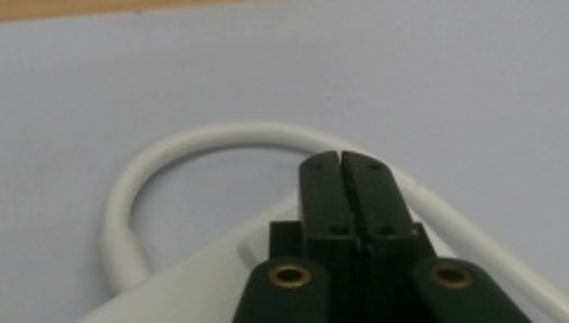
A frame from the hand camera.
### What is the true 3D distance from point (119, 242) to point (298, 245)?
6.4 centimetres

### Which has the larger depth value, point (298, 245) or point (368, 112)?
Point (368, 112)

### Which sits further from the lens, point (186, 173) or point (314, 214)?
Point (186, 173)

